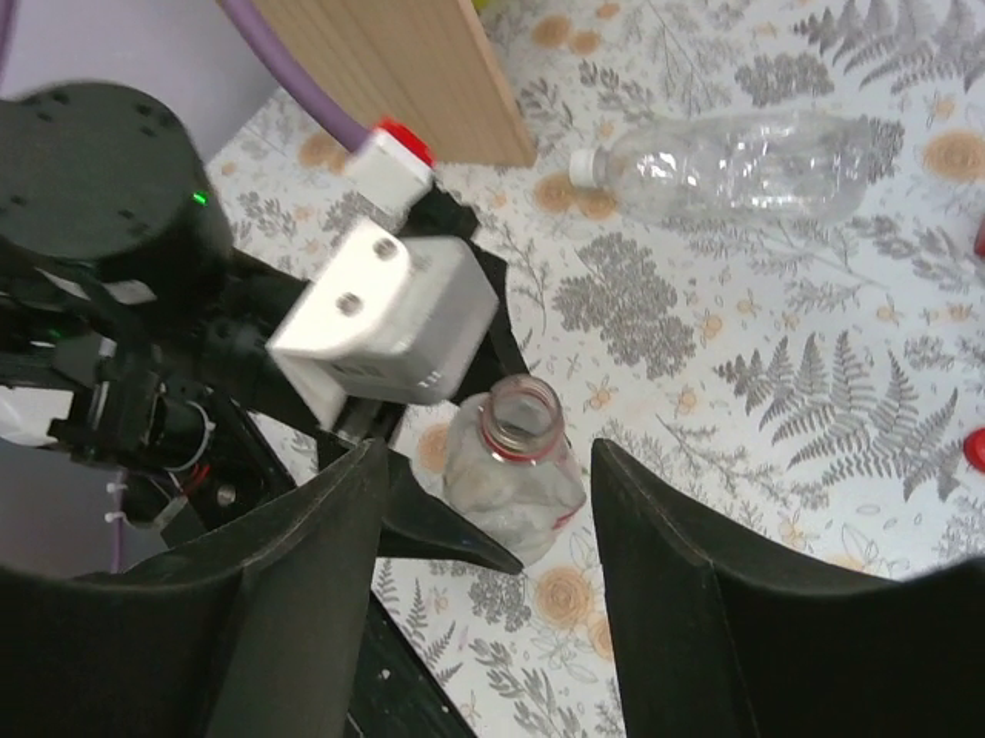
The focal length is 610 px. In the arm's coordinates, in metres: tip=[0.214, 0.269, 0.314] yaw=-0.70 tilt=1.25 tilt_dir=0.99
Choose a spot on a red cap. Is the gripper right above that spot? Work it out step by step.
Red cap: at (411, 139)
Where the gripper would land: (640, 548)
Gap right in the image ≈ -0.013 m
Gap up in the image ≈ 0.083 m
Image right, in the arm's axes = (cos(yaw), sin(yaw)) = (cos(-0.70), sin(-0.70)) = (0.765, -0.644)
Image up, in the arm's axes = (-sin(yaw), cos(yaw)) = (0.644, 0.765)
Move = gap right * image right + gap up * image up = -0.013 * (0.765, -0.644) + 0.083 * (0.644, 0.765) = (0.044, 0.072) m
Goal = tip + move = (0.214, 0.269) + (0.044, 0.072) = (0.258, 0.341) m
Length of the move = sqrt(0.044^2 + 0.072^2) = 0.084 m
Lined up (within 0.02 m)? 0.084 >= 0.02, so no
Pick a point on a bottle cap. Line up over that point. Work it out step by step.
Bottle cap: at (582, 157)
Where the gripper would land: (640, 548)
Gap right in the image ≈ -0.013 m
Gap up in the image ≈ 0.290 m
Image right, in the arm's axes = (cos(yaw), sin(yaw)) = (cos(-0.70), sin(-0.70)) = (0.765, -0.644)
Image up, in the arm's axes = (-sin(yaw), cos(yaw)) = (0.644, 0.765)
Move = gap right * image right + gap up * image up = -0.013 * (0.765, -0.644) + 0.290 * (0.644, 0.765) = (0.177, 0.230) m
Goal = tip + move = (0.214, 0.269) + (0.177, 0.230) = (0.391, 0.499) m
Length of the move = sqrt(0.177^2 + 0.230^2) = 0.290 m
Lined up before moving (within 0.02 m)? 0.290 >= 0.02, so no
